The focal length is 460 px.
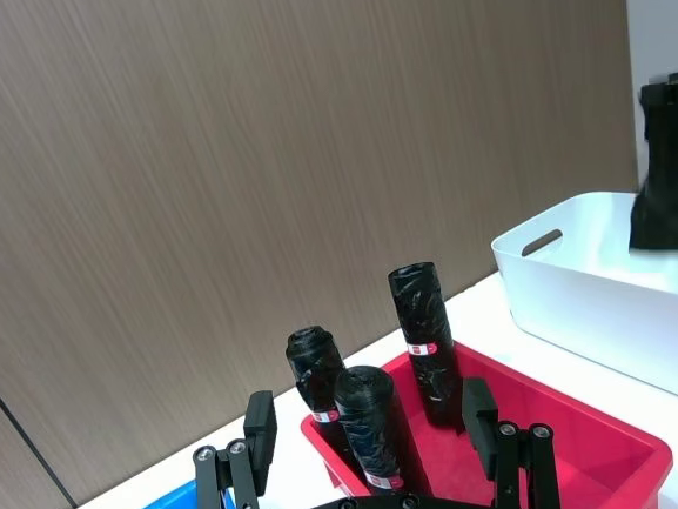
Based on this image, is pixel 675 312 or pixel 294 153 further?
pixel 294 153

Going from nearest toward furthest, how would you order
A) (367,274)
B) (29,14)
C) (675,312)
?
(675,312), (29,14), (367,274)

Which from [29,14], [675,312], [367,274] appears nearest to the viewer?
[675,312]

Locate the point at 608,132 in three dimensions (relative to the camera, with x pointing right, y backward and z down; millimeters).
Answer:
(467, -783, -212)

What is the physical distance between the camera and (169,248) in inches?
20.29

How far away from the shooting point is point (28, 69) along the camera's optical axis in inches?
16.99

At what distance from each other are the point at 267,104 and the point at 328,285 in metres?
0.237

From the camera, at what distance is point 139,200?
19.40 inches

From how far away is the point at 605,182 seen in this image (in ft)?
2.645

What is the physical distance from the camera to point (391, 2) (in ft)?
1.867

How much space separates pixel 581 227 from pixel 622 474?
366 millimetres

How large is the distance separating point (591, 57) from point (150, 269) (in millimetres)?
736

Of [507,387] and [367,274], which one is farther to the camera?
[367,274]

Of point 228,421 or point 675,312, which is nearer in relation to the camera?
point 675,312

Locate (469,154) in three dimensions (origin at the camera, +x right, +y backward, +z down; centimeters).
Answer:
(19.0, -66.6, -14.5)

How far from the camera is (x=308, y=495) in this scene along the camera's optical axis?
44.7 centimetres

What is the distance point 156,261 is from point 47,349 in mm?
139

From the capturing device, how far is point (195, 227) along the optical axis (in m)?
0.523

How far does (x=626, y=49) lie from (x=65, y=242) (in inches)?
34.79

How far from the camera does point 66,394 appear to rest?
49.8 cm

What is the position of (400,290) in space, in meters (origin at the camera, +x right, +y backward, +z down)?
(0.056, -0.424, 0.033)

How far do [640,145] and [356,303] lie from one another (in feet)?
2.006

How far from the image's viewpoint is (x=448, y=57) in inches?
24.33
